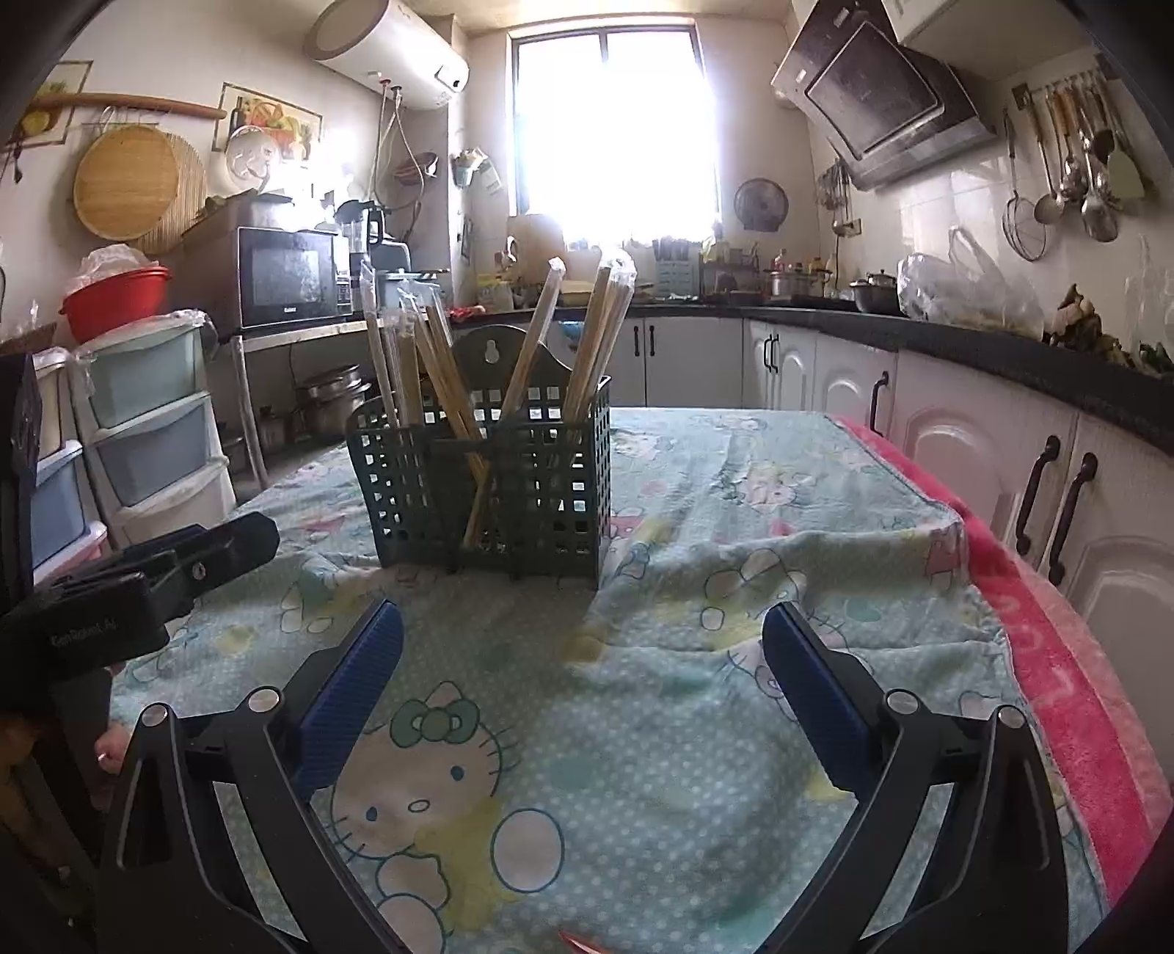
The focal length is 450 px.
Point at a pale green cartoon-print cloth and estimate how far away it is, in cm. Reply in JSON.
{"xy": [601, 766], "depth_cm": 16.0}
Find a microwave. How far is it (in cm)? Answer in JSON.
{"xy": [250, 276], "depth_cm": 77.5}
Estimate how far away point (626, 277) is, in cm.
22.1
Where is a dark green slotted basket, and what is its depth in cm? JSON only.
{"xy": [544, 521], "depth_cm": 28.4}
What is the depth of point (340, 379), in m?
1.185
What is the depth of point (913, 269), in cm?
48.4
